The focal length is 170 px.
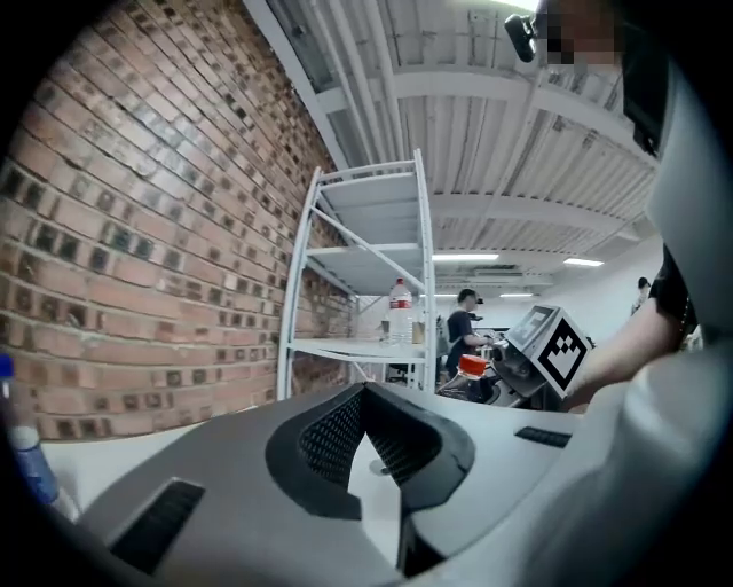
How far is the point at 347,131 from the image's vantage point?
1.429 meters

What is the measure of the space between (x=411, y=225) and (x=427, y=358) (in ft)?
3.309

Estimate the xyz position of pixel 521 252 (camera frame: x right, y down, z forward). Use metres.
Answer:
(3.598, -0.869, 3.201)

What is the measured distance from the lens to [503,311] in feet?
15.127

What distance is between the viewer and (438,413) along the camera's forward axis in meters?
0.066

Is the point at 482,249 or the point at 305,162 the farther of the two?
the point at 482,249

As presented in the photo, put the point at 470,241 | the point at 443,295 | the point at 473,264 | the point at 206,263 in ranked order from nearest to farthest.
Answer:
the point at 206,263
the point at 470,241
the point at 473,264
the point at 443,295

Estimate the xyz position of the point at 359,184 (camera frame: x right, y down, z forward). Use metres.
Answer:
(-0.046, -0.595, 0.882)

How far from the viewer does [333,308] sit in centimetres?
127.0

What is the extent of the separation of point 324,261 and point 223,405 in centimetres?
77.6

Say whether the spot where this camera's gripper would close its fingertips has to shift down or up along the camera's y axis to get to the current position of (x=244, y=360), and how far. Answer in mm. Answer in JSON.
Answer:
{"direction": "down", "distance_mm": 205}

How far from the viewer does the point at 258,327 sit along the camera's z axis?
610mm

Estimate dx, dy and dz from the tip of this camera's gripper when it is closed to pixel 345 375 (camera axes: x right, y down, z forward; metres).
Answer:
(-0.205, 0.713, 1.340)

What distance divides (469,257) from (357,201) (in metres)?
2.451

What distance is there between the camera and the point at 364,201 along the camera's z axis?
1.021m

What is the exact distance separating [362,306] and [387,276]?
69.0cm

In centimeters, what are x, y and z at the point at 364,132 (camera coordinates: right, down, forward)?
(-2.1, -129.2, 112.7)

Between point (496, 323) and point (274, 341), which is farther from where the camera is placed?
point (496, 323)

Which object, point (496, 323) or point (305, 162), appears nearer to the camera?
point (305, 162)

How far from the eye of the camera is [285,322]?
697 mm

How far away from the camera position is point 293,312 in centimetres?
73.5

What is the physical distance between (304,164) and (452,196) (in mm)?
2139

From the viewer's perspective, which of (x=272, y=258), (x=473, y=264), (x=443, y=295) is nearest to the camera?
(x=272, y=258)

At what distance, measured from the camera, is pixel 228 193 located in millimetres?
456

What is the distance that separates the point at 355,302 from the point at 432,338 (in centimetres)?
118.4

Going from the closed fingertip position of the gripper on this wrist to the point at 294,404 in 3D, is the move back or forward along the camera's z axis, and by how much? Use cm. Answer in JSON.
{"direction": "back", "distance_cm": 3.4}

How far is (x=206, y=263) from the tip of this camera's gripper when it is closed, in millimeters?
595
